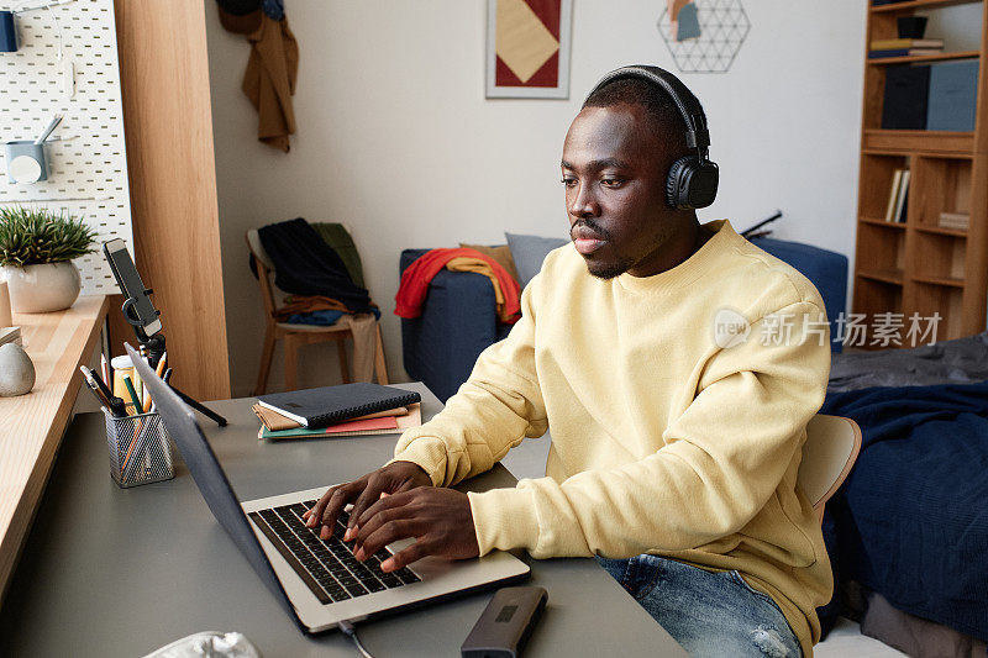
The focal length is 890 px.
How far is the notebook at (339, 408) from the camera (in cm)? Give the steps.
Opposite edges: (277, 413), (419, 393)
Physical size ≈ 23.8 cm
Apparent size = √((419 - 277)² + (413 - 393)²) = 143 px
Depth = focal length × physical size / apparent size = 890 × 23.8 / 143 = 148.1 cm
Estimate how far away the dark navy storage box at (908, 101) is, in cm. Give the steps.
Opposite edges: (905, 64), (905, 130)
Physical size ≈ 35.2 cm
Apparent size = 130 - 64 = 66 px
Depth = focal length × physical size / apparent size = 890 × 35.2 / 66 = 474.7 cm
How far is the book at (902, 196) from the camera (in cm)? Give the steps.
Opposite edges: (906, 170), (898, 222)
Physical size ≈ 28.9 cm
Apparent size = √((906 - 898)² + (222 - 170)²) = 53 px
Depth = focal length × physical size / apparent size = 890 × 28.9 / 53 = 485.3 cm
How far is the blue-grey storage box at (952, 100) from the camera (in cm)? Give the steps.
Opposite edges: (952, 60), (952, 131)
Physical size ≈ 35.8 cm
Apparent size = 131 - 60 = 71 px
Depth = focal length × physical size / apparent size = 890 × 35.8 / 71 = 448.8 cm
